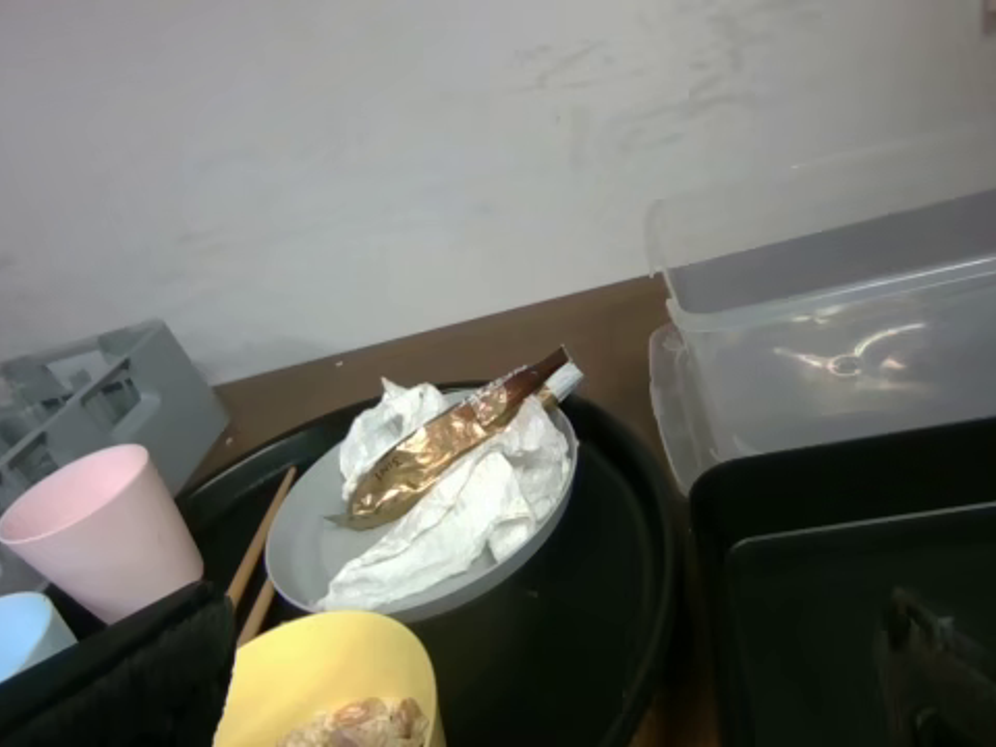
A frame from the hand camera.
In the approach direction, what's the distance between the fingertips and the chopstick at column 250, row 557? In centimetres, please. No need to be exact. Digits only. 25
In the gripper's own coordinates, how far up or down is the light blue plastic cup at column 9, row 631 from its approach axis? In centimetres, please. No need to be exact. down 15
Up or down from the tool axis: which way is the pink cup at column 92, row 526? down
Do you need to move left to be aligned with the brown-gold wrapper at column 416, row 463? yep
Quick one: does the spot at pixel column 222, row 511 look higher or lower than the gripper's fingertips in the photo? higher
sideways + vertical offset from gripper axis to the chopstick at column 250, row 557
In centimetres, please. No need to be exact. left 18, down 20
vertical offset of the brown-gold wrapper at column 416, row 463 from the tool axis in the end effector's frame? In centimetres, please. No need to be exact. down 14
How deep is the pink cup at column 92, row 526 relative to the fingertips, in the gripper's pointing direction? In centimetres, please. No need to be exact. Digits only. 20
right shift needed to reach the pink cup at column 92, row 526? nope
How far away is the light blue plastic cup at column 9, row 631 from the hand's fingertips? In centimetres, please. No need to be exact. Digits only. 31
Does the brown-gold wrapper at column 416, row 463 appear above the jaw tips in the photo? yep
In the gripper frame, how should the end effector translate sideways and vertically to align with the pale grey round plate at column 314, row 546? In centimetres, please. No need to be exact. left 14, down 19
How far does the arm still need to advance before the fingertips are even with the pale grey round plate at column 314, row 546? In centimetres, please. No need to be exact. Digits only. 24
